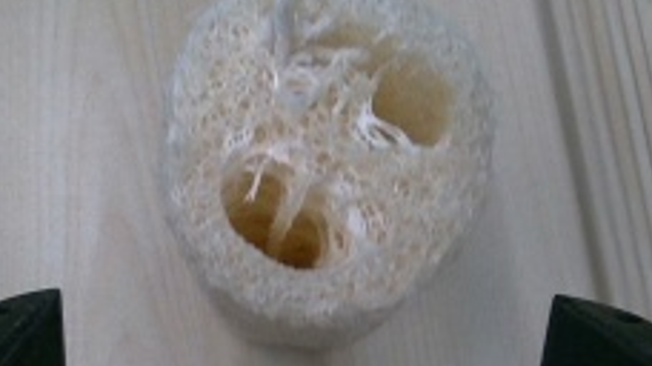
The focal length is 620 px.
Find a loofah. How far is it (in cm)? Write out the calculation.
Location: (330, 172)
Edge pixels: (165, 121), (479, 200)
Size in the image = √((479 − 165)² + (200 − 121)²) = 324 px
True size ≈ 5.7 cm
Depth = focal length × true size ÷ size in the image = 620 × 5.7 ÷ 324 = 10.9 cm
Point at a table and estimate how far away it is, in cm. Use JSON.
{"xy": [64, 107], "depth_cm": 19.4}
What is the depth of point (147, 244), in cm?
18.7
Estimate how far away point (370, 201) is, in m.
0.108
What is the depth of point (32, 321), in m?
0.087
